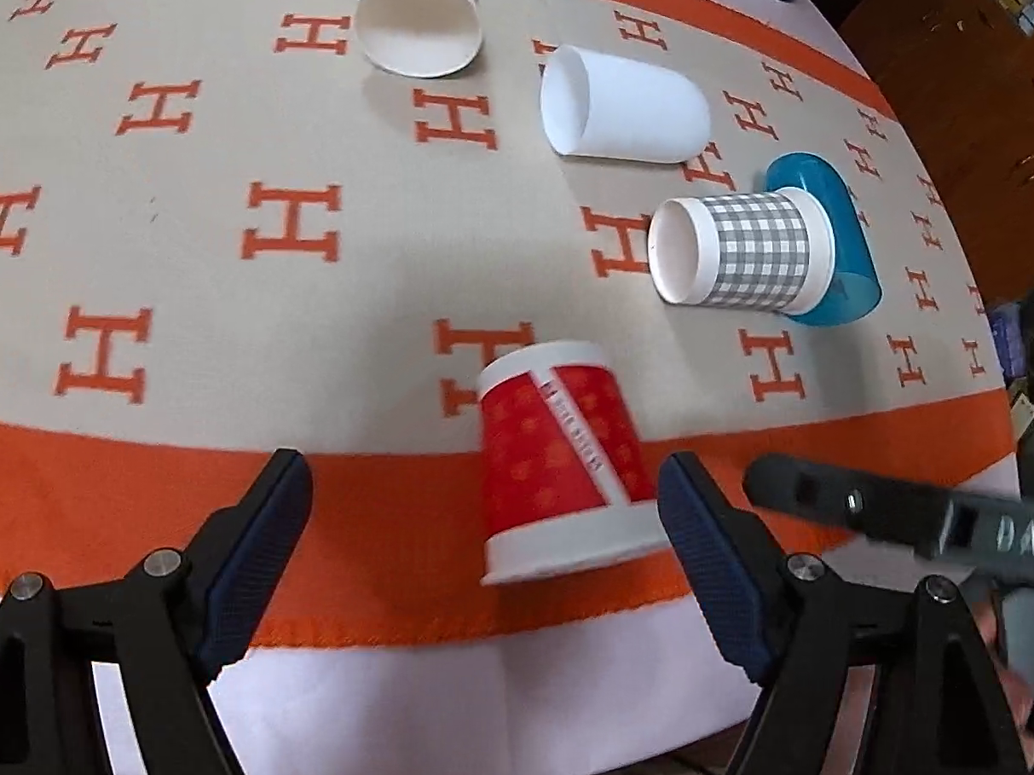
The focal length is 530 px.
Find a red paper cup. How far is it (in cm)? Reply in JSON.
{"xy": [558, 459], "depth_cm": 16.0}
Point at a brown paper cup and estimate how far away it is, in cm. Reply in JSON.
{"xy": [422, 16], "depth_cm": 26.4}
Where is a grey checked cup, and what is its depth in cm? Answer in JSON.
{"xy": [737, 263], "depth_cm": 22.8}
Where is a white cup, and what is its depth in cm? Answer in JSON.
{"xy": [622, 118], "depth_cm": 25.9}
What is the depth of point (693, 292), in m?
0.240
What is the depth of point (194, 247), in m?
0.217
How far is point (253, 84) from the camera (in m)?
0.263
